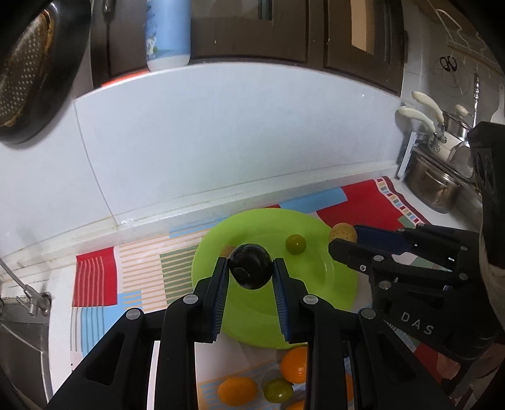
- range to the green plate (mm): 193
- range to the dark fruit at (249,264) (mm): 108
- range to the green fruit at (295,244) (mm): 262
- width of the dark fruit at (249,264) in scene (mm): 25
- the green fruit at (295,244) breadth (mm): 29
